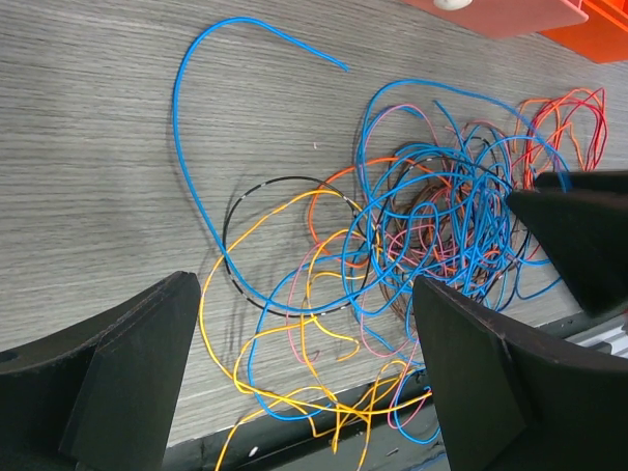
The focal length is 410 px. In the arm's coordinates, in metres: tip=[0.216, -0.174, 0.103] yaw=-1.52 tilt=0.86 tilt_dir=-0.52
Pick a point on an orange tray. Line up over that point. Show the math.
Orange tray: pixel (610, 37)
Going straight down, the gripper lands at: (223, 243)
Error right in the image ≈ 0.320 m
Error up in the image ≈ 0.141 m
Image right, in the arm's axes = (cos(yaw), sin(yaw)) = (cos(-1.52), sin(-1.52)) = (0.051, -0.999)
Image up, in the arm's axes = (-sin(yaw), cos(yaw)) = (0.999, 0.051)
Move = error right × image right + error up × image up = 0.320 × (0.051, -0.999) + 0.141 × (0.999, 0.051) = (0.157, -0.312) m
New position = tip + move = (0.216, -0.174) + (0.157, -0.312) = (0.373, -0.486) m
Distance to move = √(0.157² + (-0.312)²) = 0.349 m
Lined up before moving (within 0.02 m)? 0.349 ≥ 0.02, so no
